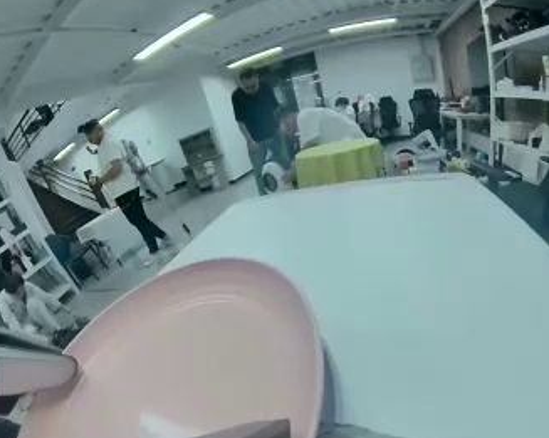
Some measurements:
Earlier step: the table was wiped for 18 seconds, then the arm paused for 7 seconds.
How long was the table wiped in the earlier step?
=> The table was wiped for 18 seconds.
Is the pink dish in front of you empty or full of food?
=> The pink dish looks empty.
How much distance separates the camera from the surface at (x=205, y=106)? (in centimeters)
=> ~541.9cm
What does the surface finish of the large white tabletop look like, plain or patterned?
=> Plain, with no pattern
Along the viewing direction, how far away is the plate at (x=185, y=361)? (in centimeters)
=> ~15.1cm
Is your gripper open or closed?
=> It can't be clearly determined from this view
